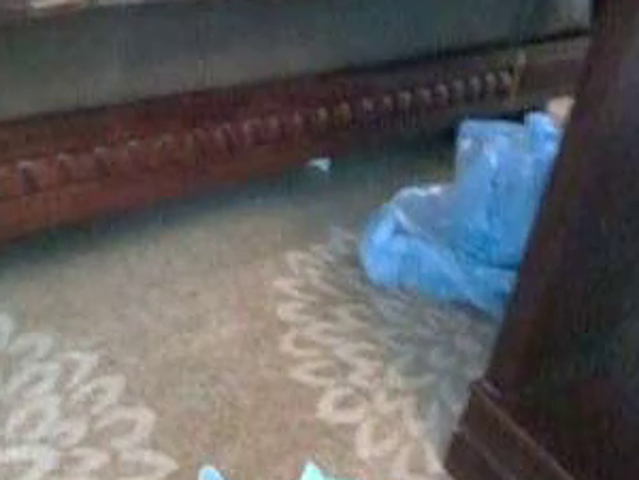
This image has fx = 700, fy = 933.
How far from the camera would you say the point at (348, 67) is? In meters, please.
~0.934 meters
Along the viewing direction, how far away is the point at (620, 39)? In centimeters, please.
~54.4 centimeters
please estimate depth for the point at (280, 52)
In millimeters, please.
~825 millimeters
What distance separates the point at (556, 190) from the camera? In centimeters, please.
~58.9 centimeters
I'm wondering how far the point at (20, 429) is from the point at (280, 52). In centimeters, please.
~44.0 centimeters
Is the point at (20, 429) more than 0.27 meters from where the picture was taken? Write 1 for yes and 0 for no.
1
